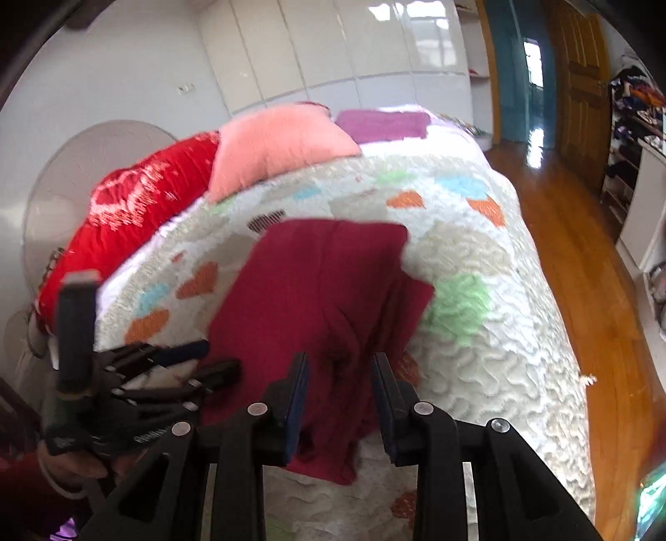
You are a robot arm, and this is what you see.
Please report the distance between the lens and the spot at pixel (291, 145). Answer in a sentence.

I'd say 54.9 centimetres.

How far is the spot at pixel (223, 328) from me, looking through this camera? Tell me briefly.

23.6 centimetres, roughly.

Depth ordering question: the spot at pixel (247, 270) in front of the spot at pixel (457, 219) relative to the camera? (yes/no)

Yes.

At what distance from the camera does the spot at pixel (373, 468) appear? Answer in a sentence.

It's roughly 15.8 centimetres from the lens.

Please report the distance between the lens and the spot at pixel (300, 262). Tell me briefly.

About 24.9 centimetres from the camera.

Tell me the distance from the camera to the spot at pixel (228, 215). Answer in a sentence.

The spot at pixel (228, 215) sits about 53.3 centimetres away.

